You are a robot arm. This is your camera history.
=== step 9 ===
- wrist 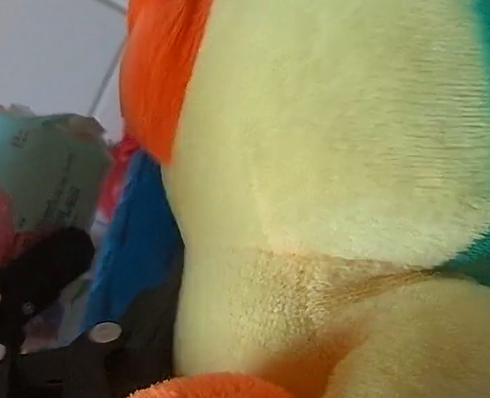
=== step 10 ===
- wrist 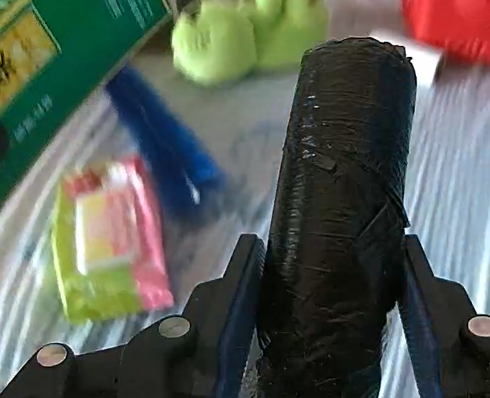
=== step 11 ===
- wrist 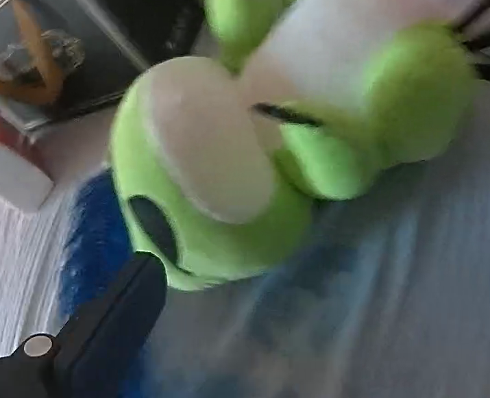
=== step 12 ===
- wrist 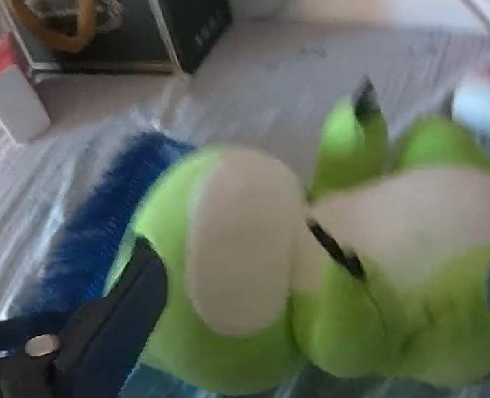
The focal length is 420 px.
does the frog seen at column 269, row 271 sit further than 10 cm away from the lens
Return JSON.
{"answer": true}

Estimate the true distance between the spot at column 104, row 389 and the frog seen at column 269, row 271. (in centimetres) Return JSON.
{"answer_cm": 9.6}

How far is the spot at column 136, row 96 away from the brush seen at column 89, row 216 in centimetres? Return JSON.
{"answer_cm": 17.6}

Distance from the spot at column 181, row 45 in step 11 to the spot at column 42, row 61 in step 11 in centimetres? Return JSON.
{"answer_cm": 13.6}

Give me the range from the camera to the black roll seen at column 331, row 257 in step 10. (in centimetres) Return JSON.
{"answer_cm": 10.3}

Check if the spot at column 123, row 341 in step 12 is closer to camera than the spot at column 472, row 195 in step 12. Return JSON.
{"answer": true}

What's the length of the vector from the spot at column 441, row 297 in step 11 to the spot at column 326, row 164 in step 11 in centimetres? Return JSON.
{"answer_cm": 9.1}

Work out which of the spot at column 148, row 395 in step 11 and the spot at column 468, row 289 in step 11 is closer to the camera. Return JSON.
{"answer": "spot at column 468, row 289 in step 11"}

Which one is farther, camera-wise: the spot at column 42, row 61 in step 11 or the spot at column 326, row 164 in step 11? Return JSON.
{"answer": "spot at column 42, row 61 in step 11"}

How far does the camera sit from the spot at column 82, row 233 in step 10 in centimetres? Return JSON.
{"answer_cm": 39.2}

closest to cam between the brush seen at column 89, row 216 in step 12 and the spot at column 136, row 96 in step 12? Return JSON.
{"answer": "brush seen at column 89, row 216 in step 12"}

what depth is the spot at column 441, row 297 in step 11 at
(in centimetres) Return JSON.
{"answer_cm": 18.6}

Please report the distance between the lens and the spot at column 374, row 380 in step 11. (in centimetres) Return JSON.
{"answer_cm": 18.6}

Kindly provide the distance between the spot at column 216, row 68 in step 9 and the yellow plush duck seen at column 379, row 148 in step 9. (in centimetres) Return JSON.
{"answer_cm": 3.6}

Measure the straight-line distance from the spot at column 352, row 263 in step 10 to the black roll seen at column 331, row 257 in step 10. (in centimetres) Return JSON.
{"answer_cm": 0.5}

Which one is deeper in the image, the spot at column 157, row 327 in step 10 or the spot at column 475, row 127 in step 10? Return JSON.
{"answer": "spot at column 475, row 127 in step 10"}

